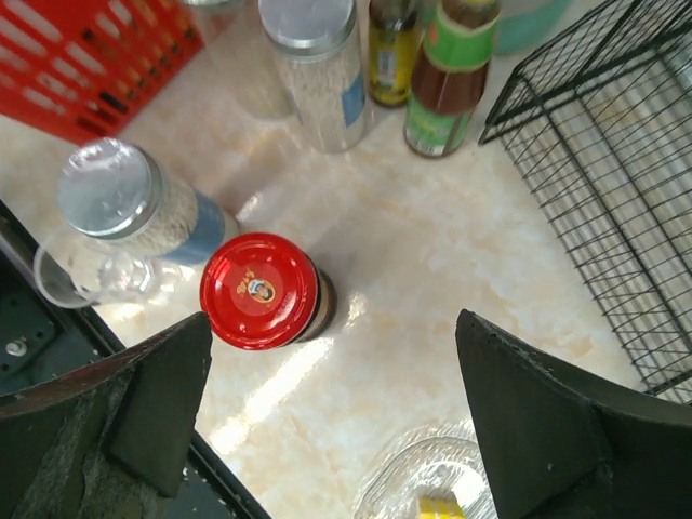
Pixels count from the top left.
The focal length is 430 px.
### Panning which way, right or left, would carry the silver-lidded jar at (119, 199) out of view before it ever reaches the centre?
right

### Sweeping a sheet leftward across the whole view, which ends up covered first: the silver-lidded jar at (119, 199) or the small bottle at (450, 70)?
the small bottle

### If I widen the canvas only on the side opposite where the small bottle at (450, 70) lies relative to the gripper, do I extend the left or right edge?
left

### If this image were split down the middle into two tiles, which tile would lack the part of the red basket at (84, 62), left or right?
right

